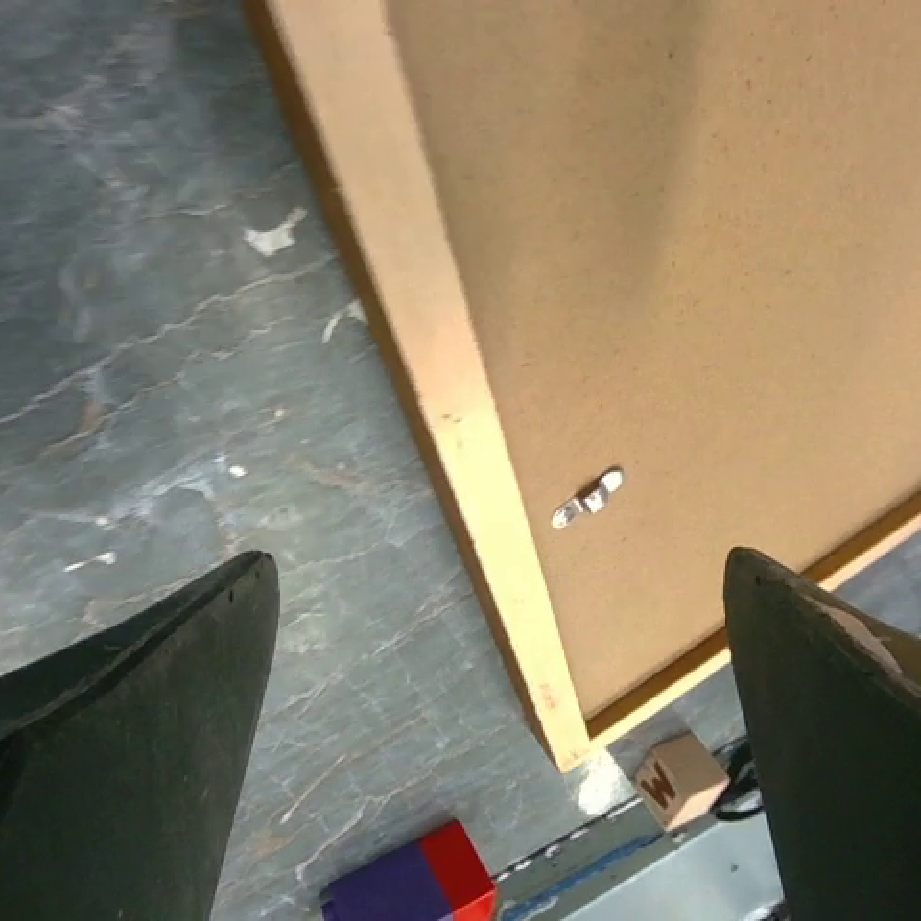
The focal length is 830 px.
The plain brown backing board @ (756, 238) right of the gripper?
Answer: Yep
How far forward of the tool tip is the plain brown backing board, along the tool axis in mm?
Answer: 87 millimetres
